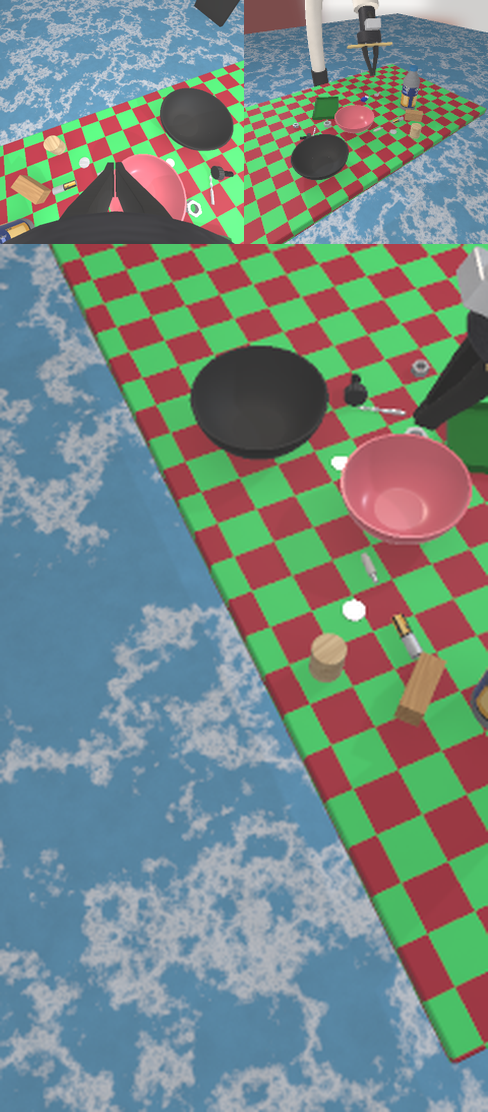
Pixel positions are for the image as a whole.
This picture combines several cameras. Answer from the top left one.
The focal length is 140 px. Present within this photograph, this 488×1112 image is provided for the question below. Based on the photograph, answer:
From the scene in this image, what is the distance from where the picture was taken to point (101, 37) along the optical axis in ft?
4.81

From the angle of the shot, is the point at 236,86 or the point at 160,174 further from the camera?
the point at 236,86

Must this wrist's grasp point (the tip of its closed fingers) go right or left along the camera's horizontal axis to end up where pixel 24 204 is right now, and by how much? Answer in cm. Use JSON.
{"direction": "left", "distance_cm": 20.1}

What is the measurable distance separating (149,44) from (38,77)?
1144 mm

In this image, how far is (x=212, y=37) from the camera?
1.52 meters

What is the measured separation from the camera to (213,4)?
62.54 inches

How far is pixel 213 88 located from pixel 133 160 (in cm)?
34.2

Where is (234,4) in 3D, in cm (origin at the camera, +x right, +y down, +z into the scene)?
(109.5, -115.2, 141.9)

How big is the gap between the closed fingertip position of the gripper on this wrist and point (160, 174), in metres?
0.22

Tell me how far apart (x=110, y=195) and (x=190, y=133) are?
0.32 meters

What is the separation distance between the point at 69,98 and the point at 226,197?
110.0cm

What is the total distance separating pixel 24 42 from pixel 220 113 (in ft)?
6.00

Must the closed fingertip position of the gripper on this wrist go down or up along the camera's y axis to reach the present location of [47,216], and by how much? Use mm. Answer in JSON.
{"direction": "down", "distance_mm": 150}

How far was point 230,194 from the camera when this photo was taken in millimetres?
311

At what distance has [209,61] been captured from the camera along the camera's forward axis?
1.37m

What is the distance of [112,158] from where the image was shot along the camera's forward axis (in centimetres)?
32.9

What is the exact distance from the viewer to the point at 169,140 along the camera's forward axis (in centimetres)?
35.7

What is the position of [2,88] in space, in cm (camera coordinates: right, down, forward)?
(-104.1, -29.5, 112.3)

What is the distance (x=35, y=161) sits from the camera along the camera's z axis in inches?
12.42

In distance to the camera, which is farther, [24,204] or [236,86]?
[236,86]

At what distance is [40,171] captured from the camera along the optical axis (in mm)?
306

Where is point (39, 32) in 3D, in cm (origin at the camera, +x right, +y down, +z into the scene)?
(-92.5, -99.0, 146.0)

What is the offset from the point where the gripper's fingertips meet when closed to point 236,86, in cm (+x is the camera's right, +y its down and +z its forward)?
(35.5, -15.3, 32.6)

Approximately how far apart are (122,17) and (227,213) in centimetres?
197.1
